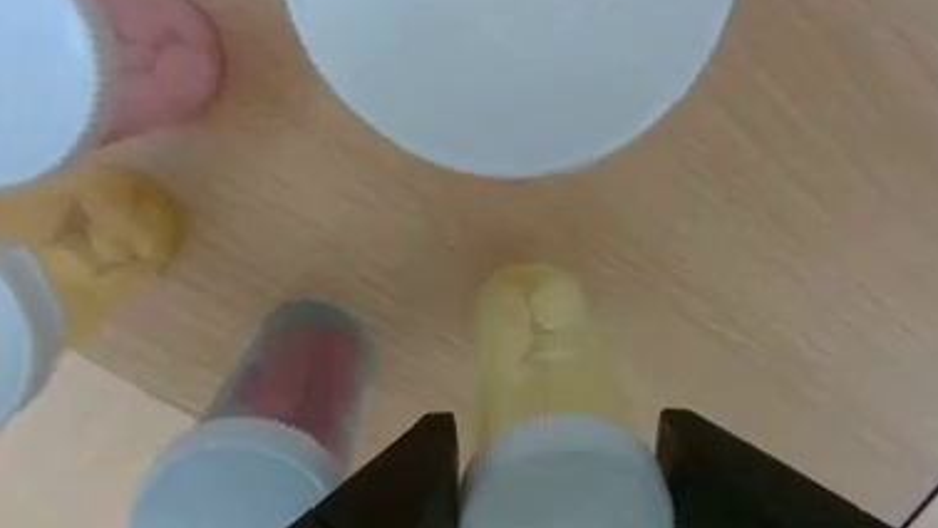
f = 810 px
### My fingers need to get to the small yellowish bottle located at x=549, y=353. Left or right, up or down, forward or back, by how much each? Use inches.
Left 0.0 inches / up 0.4 inches / forward 0.5 inches

